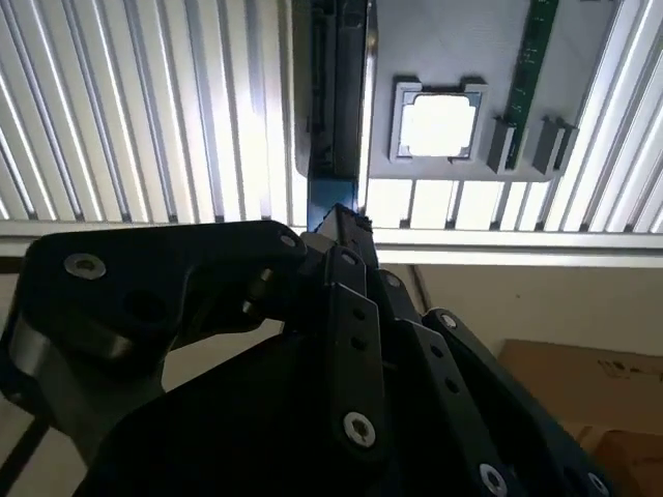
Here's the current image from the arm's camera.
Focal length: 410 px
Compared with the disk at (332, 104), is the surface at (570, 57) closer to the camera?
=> no
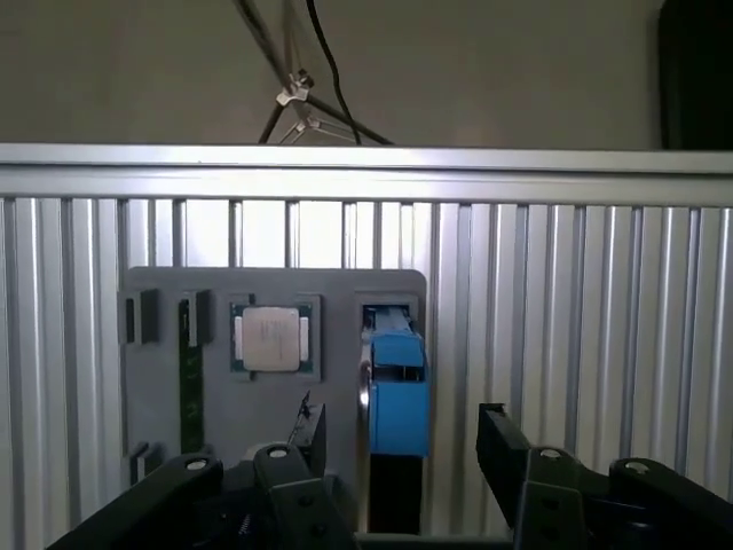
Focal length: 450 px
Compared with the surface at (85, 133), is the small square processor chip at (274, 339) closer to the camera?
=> yes
